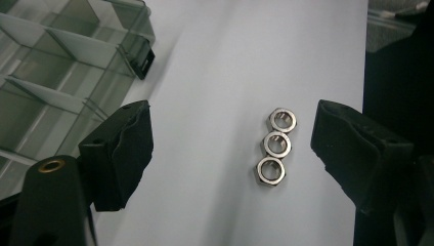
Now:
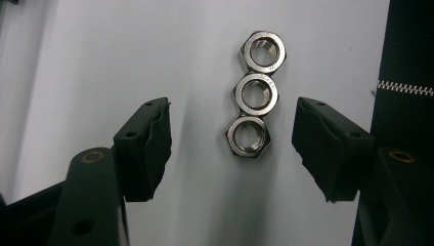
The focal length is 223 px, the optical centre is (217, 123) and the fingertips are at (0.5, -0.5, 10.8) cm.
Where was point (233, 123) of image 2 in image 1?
[261, 160]
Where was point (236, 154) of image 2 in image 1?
[262, 181]
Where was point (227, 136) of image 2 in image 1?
[257, 168]
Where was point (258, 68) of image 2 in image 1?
[279, 128]
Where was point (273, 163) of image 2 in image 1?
[288, 193]
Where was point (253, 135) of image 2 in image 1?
[274, 171]
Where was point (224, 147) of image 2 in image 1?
[253, 178]
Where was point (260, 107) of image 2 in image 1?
[279, 152]
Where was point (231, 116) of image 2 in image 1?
[259, 157]
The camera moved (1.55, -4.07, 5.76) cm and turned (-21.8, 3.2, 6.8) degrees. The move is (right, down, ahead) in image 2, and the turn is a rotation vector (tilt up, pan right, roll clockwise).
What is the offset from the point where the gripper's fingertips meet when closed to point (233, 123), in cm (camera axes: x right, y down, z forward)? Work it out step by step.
Match in image 1: (261, 160)
Lens distortion: small
Without the rotation = (261, 160) rotated by (21.8, -3.2, -6.8) degrees = (248, 69)
Disparity in y = 69 − 123 = -54 px
Pixels from centre = 69 − 123 = -54 px
Depth = (focal length × move down − pixels from centre × move ahead) / disparity = (223 × (-4.07) − (-54) × 5.76) / (-54) = (-907.61 − (-311.04)) / (-54) = -596.57 / (-54) = 11.0 cm
Right of the camera = (x − centre x) × depth / focal length = (233 − 217) × 11.0 / 223 = 0.8 cm
Down from the camera = (y − centre y) × depth / focal length = (123 − 123) × 11.0 / 223 = 0.0 cm
From the fingertips = (right, down, depth) − fingertips = (0.8, 0.0, 11.0) − (0.5, -0.5, 10.8) = (0.3, 0.5, 0.2) cm
Would closing now pinch that exact spot? yes
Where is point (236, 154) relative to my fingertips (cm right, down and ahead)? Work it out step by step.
Match in image 1: (262, 181)
Lens distortion: small
Without the rotation = (262, 181) rotated by (21.8, -3.2, -6.8) degrees = (250, 90)
Disparity in y = 90 − 154 = -64 px
Pixels from centre = 90 − 123 = -33 px
Depth = (focal length × move down − pixels from centre × move ahead) / disparity = (223 × (-4.07) − (-33) × 5.76) / (-64) = (-907.61 − (-190.08)) / (-64) = -717.53 / (-64) = 11.2 cm
Right of the camera = (x − centre x) × depth / focal length = (236 − 217) × 11.2 / 223 = 1.0 cm
Down from the camera = (y − centre y) × depth / focal length = (154 − 123) × 11.2 / 223 = 1.6 cm
From the fingertips = (right, down, depth) − fingertips = (1.0, 1.6, 11.2) − (0.5, -0.5, 10.8) = (0.5, 2.1, 0.4) cm
Would closing now pinch that exact spot? no
